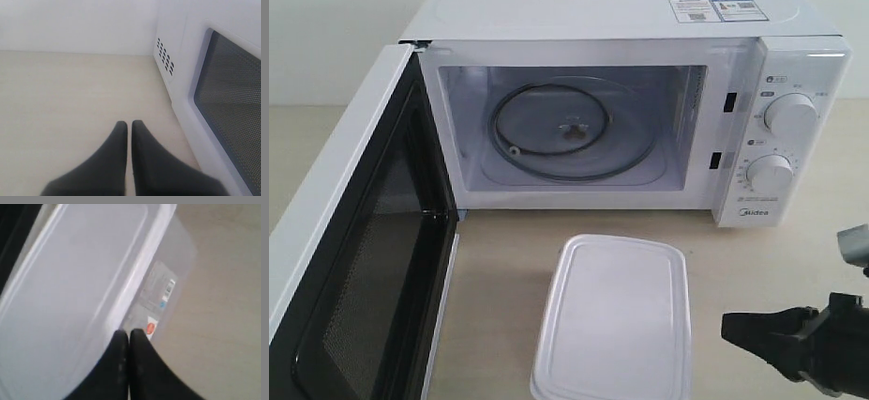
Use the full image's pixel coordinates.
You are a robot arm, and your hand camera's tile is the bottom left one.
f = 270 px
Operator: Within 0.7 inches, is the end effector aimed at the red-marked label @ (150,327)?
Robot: No
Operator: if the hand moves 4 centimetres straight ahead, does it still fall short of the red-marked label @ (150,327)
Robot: Yes
